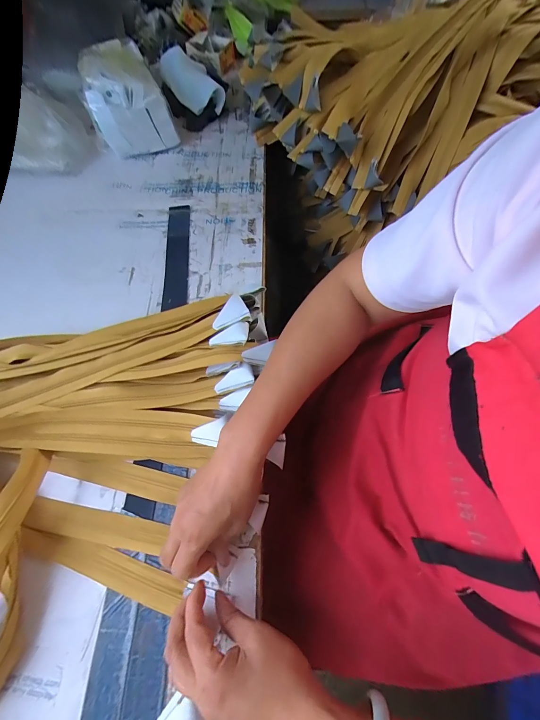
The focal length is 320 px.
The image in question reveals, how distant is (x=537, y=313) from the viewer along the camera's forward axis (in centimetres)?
19.3

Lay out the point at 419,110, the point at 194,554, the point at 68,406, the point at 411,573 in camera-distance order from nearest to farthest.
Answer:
the point at 194,554 → the point at 411,573 → the point at 68,406 → the point at 419,110

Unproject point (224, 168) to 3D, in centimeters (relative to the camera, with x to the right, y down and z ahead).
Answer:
(-8.5, -36.2, 60.9)

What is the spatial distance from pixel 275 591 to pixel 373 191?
63.3 cm

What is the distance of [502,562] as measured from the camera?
0.270 meters

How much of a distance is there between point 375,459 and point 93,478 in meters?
0.341

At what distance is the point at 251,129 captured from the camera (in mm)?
639

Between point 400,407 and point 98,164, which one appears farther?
point 98,164

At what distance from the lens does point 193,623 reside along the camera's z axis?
277 mm

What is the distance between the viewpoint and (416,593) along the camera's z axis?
35.0 centimetres

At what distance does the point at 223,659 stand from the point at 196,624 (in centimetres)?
3.5

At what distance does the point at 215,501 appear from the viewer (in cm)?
29.9

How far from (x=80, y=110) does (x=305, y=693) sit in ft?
2.982

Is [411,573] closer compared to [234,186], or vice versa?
[411,573]

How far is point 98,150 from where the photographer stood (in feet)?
2.097

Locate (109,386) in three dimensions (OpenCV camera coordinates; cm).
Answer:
(-20.3, 3.3, 40.7)

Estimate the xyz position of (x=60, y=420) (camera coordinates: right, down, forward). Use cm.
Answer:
(-25.4, 7.3, 39.1)

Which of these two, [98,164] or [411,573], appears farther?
[98,164]

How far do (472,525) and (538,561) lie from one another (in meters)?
0.100

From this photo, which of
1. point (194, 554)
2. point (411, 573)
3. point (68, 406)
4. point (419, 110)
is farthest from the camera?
point (419, 110)

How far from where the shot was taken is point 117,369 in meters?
0.415

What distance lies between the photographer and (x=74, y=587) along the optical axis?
35.0 centimetres

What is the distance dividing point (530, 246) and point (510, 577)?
0.262m
